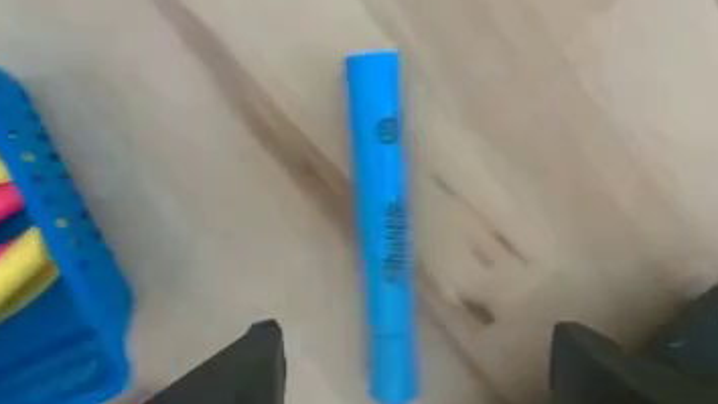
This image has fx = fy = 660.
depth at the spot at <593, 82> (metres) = 0.222
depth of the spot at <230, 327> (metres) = 0.232
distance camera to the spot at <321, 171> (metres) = 0.226
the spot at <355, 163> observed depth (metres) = 0.213
